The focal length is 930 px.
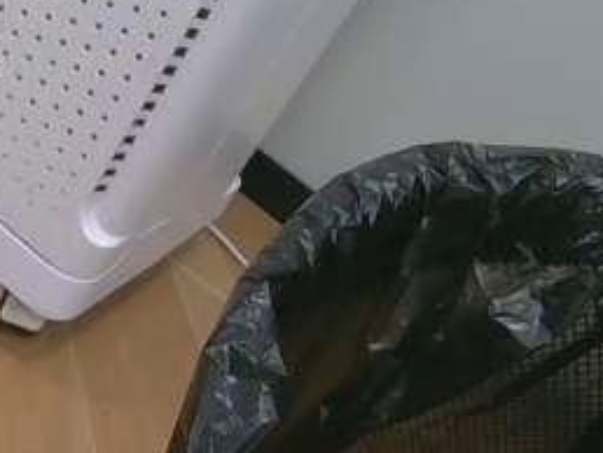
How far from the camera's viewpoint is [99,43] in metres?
0.582

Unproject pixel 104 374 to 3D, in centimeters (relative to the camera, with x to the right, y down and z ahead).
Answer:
(-16.2, 12.3, 74.2)

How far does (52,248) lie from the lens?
638 millimetres

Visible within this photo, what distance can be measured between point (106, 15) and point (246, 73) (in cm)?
10.4

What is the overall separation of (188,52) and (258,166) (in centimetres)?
56.1

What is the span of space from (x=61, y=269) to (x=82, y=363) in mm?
123

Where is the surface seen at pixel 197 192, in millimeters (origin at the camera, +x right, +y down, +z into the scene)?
(-87, -28, 767)

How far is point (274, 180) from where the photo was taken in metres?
1.131

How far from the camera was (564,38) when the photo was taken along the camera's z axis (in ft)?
3.304

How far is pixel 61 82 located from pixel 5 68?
45mm

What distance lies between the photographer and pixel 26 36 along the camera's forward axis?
595 mm

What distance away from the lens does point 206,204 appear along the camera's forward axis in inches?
32.92

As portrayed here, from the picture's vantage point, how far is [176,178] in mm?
659

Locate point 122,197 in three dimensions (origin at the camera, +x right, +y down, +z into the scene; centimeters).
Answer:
(-12.3, -2.0, 62.6)

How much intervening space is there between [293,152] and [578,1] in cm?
34.1

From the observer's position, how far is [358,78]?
1081 mm

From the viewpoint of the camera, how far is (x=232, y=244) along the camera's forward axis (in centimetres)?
104.2

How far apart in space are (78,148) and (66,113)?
2.4cm
